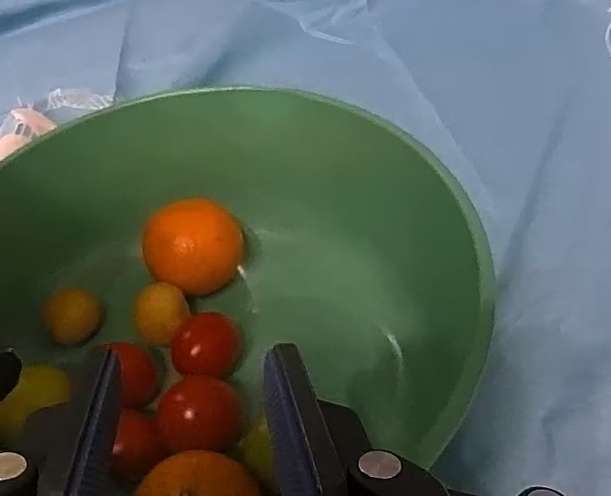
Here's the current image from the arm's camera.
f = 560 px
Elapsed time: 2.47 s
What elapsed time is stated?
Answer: 2.47 s
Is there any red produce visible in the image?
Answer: Yes, red produce is visible.
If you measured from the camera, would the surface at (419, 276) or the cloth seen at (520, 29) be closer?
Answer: the surface at (419, 276)
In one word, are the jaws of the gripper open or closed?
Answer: Open
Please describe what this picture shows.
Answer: A black two-fingered gripper is positioned over a round container holding various small, rounded produce, which rests on a wrinkled blue covering.
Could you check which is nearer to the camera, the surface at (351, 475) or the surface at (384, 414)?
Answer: the surface at (351, 475)
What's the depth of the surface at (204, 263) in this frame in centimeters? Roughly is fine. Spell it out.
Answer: twenty-four centimetres
